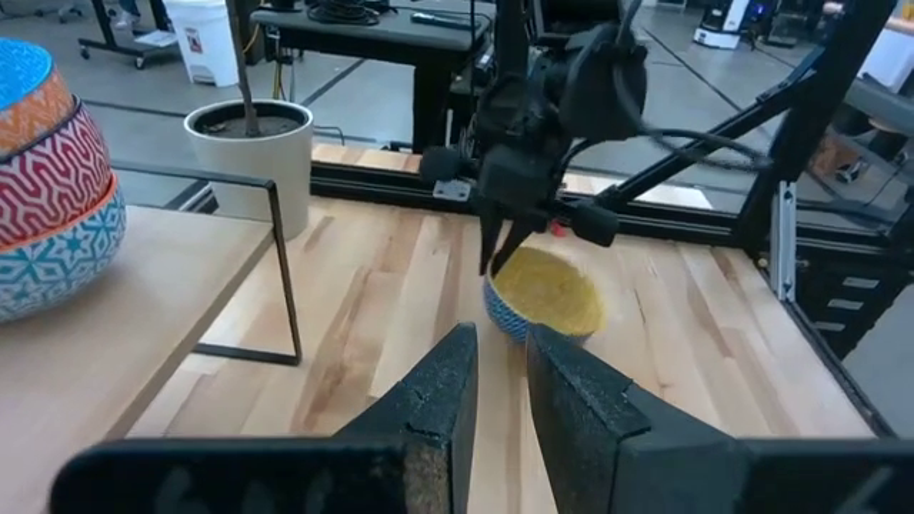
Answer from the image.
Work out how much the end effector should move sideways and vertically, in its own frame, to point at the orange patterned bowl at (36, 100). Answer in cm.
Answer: Left 19.4 cm, up 5.3 cm.
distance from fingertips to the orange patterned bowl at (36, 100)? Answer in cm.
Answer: 23.1 cm.
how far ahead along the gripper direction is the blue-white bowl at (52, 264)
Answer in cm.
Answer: 10.5 cm.
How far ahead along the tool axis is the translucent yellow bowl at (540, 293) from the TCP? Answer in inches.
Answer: 13.3 in.
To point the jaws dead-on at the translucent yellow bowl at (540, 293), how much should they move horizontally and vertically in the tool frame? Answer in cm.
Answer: Right 7.0 cm, down 13.8 cm.
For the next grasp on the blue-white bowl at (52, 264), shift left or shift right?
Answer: Left.
